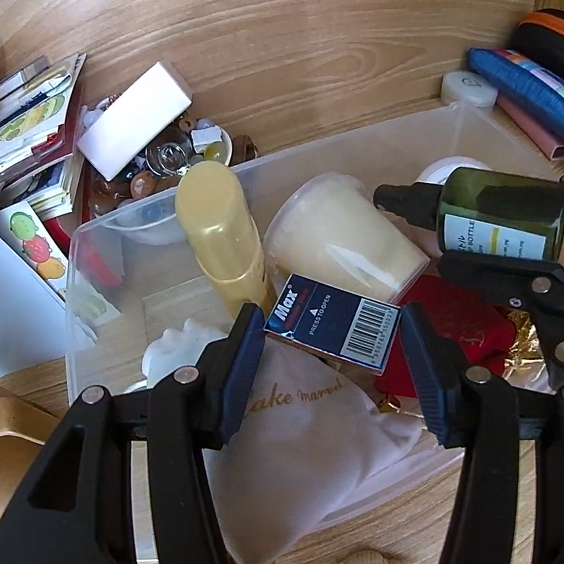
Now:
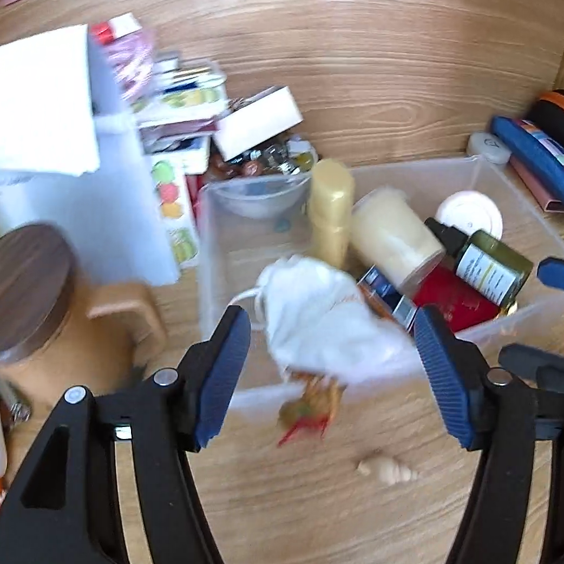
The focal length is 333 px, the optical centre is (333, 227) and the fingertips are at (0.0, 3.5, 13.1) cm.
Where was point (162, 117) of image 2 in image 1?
out of view
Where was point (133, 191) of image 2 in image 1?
out of view
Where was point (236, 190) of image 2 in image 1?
[128, 220]
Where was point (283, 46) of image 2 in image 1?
[167, 9]
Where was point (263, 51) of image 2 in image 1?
[143, 24]
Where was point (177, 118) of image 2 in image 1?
[11, 155]
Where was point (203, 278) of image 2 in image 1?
[68, 369]
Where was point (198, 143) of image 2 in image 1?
[58, 173]
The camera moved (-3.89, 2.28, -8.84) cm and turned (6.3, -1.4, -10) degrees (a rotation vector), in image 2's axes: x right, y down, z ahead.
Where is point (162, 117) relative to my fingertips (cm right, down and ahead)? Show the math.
In image 1: out of view, so can't triangulate
Depth by eye ≈ 18.6 cm
Right of the camera ≈ -11.0 cm
Down from the camera ≈ -7.1 cm
From the fingertips = (right, down, depth) - fingertips = (-11.0, -7.1, 18.6) - (0.0, 3.5, 13.1) = (-11.0, -10.6, 5.5) cm
Between the fingers? no
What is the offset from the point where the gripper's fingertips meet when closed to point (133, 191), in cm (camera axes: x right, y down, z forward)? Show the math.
In image 1: out of view, so can't triangulate
Depth by eye ≈ 19.7 cm
Right of the camera ≈ -13.7 cm
Down from the camera ≈ -2.4 cm
From the fingertips = (right, down, depth) - fingertips = (-13.7, -2.4, 19.7) - (0.0, 3.5, 13.1) = (-13.7, -5.9, 6.6) cm
Between the fingers? no
